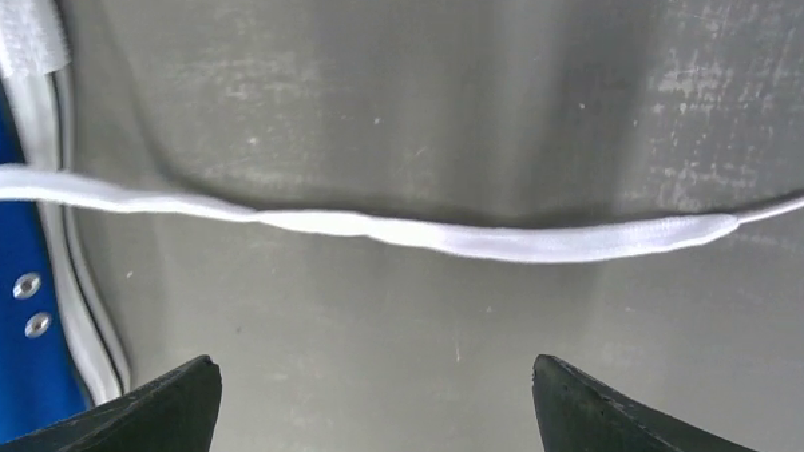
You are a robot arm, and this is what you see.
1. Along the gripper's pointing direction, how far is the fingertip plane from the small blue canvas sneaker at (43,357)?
Roughly 2.7 cm
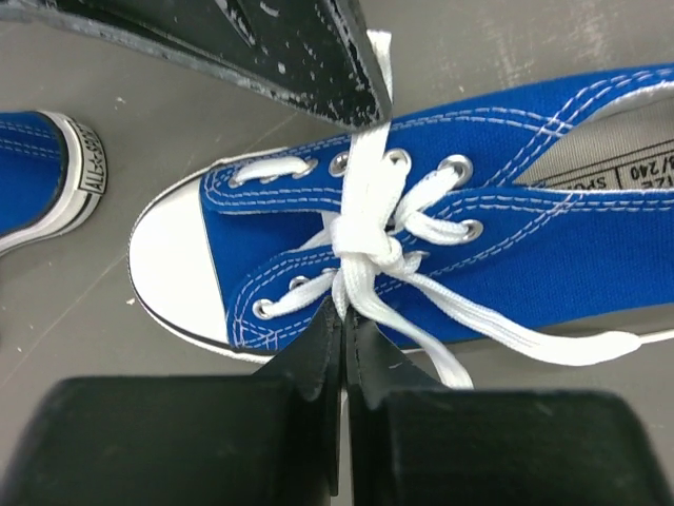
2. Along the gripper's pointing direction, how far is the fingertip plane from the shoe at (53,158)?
Roughly 8.6 cm
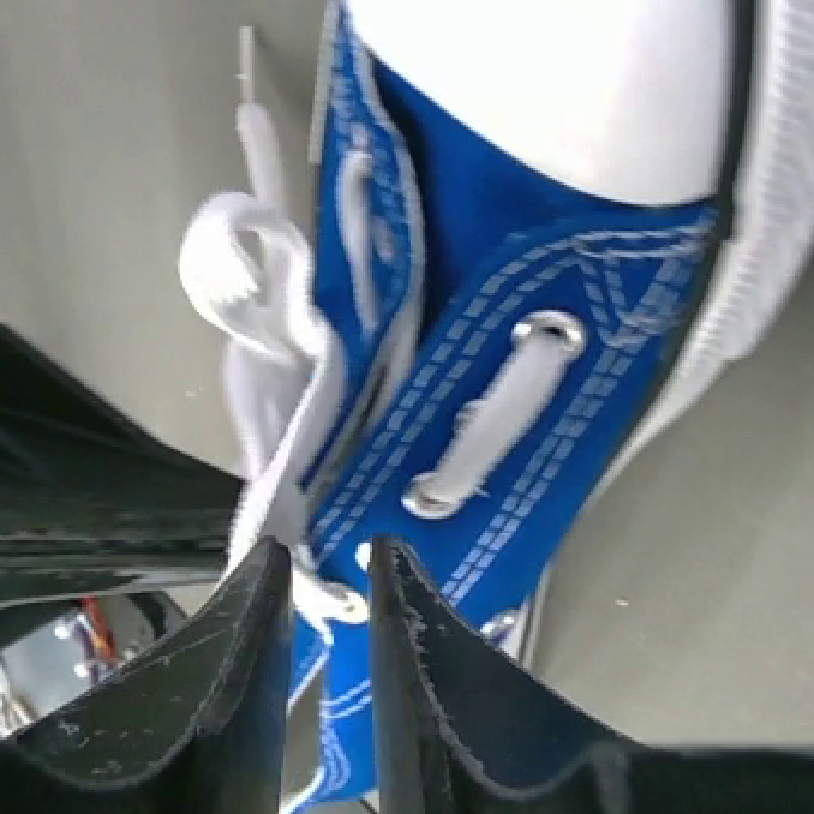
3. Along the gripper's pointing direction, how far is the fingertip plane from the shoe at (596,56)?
Roughly 2.8 cm
